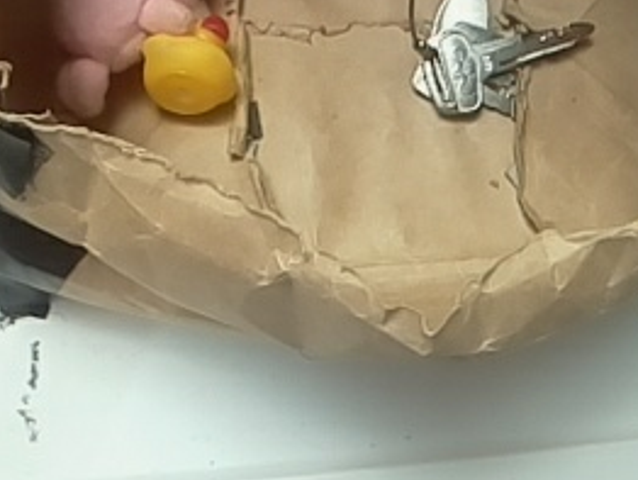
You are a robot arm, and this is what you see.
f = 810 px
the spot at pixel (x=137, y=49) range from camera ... 0.276 metres
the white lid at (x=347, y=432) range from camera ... 0.283 metres
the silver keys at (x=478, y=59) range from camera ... 0.303 metres
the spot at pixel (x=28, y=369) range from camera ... 0.287 metres
